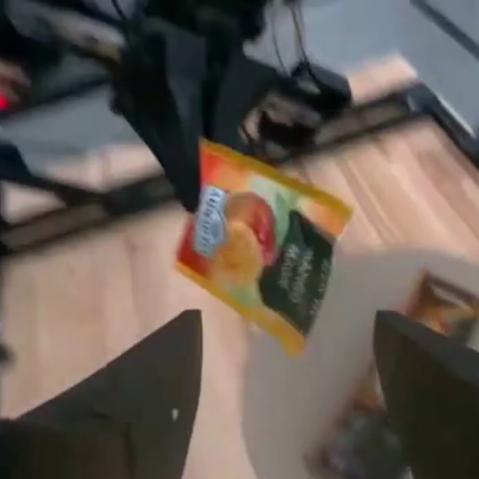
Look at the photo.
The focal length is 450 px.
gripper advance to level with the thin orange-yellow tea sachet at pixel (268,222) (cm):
6.9
